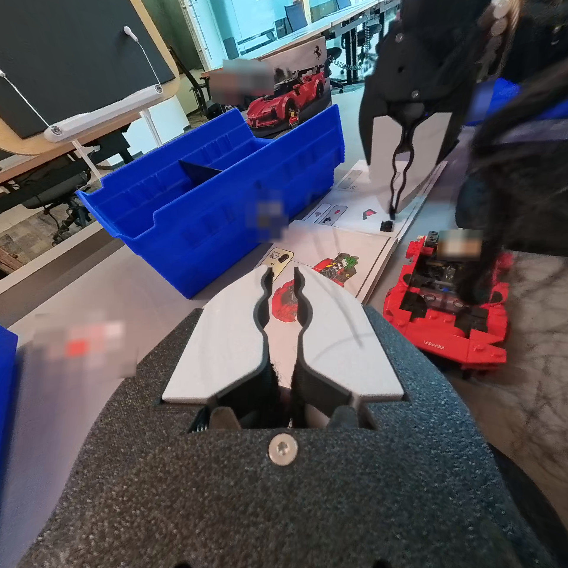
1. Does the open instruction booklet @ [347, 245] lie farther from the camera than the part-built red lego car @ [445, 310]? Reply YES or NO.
YES
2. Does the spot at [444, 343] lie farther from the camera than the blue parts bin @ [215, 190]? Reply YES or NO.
NO
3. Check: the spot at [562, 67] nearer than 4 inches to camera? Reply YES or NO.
NO
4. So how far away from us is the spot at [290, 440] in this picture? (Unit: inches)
2.0 inches
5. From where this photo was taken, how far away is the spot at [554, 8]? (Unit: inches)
7.8 inches
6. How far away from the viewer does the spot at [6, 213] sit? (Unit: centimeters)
330.6 centimeters
